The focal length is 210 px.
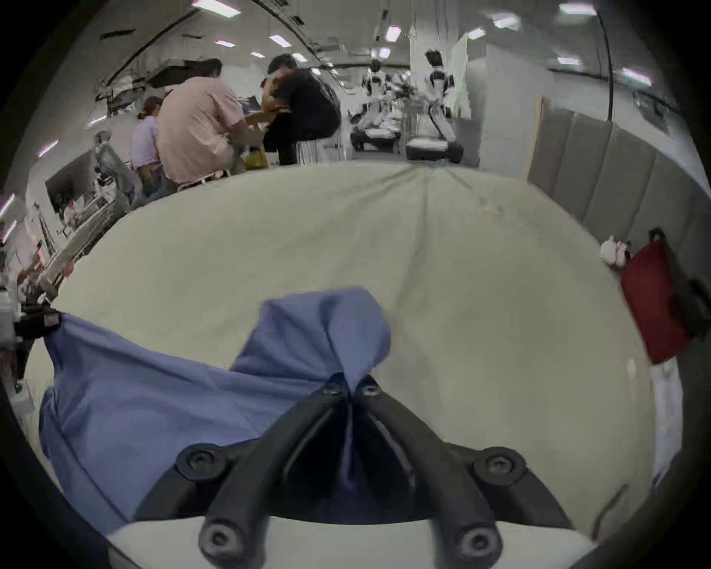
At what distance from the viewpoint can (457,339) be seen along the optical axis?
6.48 inches

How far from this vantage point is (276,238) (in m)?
0.286

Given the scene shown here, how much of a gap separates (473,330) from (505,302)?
61mm

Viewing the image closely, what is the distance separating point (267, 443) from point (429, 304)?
0.172m

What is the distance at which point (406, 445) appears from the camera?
60 millimetres

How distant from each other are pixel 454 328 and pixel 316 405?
0.459 ft

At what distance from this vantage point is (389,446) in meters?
0.061

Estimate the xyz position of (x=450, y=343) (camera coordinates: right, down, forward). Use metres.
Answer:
(0.080, 0.050, 0.163)

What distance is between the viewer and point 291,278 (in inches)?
9.29

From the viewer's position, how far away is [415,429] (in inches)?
2.58

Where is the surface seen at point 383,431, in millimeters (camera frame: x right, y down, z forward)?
(11, 56, 68)

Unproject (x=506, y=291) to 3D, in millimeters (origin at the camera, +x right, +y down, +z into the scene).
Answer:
(169, 7, 197)

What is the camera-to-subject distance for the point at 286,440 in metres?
0.060

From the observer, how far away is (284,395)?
12.0cm

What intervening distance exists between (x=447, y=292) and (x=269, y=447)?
0.645 feet

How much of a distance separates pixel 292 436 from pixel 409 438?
43mm

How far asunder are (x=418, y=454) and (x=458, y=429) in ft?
0.296

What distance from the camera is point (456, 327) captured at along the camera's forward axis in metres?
0.172
